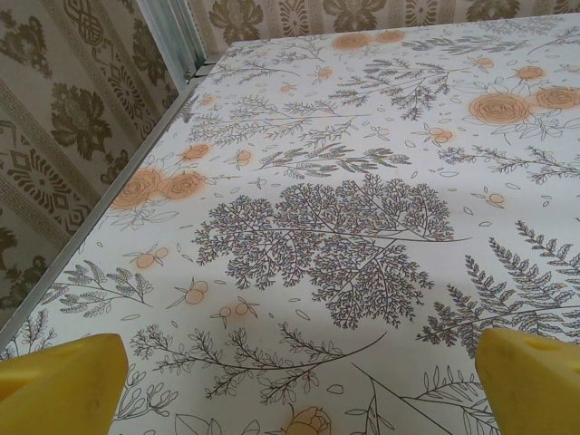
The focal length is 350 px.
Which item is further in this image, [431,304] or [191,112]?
[191,112]

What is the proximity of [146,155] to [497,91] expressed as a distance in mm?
292

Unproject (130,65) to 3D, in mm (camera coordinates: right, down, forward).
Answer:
(-180, -170, 389)

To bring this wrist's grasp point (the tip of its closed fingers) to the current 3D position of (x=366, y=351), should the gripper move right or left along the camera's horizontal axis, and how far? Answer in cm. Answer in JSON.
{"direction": "right", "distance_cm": 3.2}

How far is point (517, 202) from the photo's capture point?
0.199 meters

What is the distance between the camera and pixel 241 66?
1.253ft

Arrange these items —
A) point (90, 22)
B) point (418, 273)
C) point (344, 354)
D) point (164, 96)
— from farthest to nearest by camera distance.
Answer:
point (164, 96) > point (90, 22) > point (418, 273) > point (344, 354)

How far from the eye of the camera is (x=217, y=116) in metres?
0.322

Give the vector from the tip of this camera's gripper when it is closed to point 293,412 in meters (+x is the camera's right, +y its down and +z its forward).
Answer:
(-0.002, 0.049, 0.056)

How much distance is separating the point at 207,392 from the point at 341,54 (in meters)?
0.327

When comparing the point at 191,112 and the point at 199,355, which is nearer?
the point at 199,355

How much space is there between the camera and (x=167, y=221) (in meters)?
0.242

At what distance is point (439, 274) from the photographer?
0.180m

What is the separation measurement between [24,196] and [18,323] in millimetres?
120

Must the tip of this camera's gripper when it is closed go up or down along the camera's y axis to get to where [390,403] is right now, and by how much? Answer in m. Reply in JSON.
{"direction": "down", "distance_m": 0.043}

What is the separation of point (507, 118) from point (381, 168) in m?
0.100

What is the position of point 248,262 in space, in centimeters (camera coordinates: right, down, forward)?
(-2.6, 2.6, 20.7)

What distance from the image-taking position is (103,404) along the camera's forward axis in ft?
0.280

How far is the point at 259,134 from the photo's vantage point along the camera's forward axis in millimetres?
290

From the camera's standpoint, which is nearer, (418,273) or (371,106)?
(418,273)

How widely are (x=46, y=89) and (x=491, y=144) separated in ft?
1.159

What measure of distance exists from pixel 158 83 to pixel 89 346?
1.377 ft

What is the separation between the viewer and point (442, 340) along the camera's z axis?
0.158m

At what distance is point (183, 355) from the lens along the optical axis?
0.176m

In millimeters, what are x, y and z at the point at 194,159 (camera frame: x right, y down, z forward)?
(-80, -48, 284)

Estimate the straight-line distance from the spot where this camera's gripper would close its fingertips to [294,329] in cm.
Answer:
8.4

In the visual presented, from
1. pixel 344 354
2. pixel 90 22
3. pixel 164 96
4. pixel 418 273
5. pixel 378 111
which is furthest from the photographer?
pixel 164 96
